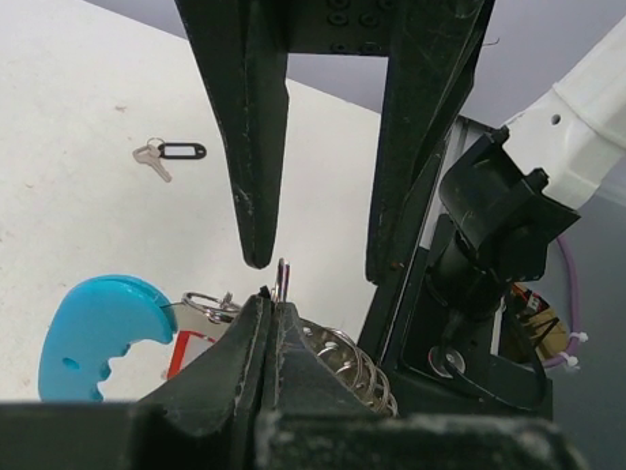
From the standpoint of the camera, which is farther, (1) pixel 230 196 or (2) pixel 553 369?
(1) pixel 230 196

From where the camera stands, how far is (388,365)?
1.358 ft

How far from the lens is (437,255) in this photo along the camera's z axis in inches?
19.35

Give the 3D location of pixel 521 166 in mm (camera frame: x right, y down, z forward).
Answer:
(138, -45, 361)

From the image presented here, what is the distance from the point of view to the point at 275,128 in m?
0.162

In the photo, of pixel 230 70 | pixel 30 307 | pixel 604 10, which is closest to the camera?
pixel 230 70

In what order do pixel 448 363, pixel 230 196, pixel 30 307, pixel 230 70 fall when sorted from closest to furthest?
pixel 230 70 < pixel 30 307 < pixel 448 363 < pixel 230 196

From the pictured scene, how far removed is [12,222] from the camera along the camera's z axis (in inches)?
16.82

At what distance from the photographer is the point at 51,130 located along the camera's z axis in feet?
1.693

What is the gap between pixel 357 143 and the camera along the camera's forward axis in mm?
616

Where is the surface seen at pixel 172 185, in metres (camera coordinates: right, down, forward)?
(-0.132, -0.046, 0.499)

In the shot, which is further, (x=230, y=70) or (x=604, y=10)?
(x=604, y=10)

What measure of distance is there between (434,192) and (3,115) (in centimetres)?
44.9

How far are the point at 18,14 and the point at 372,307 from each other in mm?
568

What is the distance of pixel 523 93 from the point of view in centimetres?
65.6

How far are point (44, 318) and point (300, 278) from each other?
202 mm

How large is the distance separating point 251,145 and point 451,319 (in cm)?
34.7

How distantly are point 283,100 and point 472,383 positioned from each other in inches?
12.31

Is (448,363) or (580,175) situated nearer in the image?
(580,175)

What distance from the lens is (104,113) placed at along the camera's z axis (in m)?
0.552

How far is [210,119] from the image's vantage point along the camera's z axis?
1.920ft

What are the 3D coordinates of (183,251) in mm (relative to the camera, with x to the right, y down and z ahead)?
(-110, 14, 448)

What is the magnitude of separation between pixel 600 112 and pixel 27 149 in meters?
0.469
